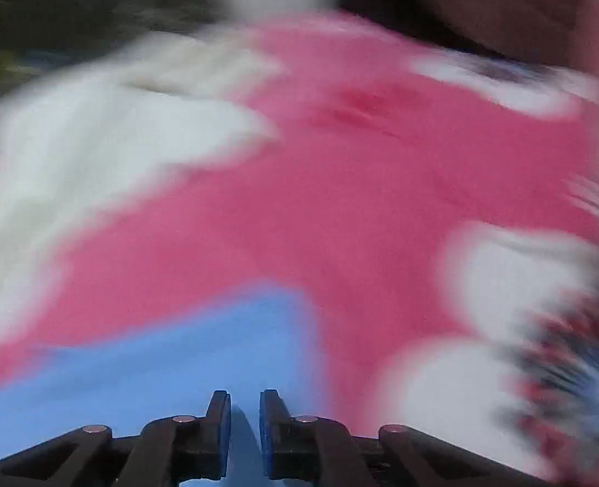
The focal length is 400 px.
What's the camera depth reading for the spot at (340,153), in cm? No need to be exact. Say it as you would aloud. thirty-one centimetres
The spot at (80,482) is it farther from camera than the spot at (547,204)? no
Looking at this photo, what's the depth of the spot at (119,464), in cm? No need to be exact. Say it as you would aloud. seven centimetres
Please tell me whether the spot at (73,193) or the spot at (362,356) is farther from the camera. the spot at (73,193)
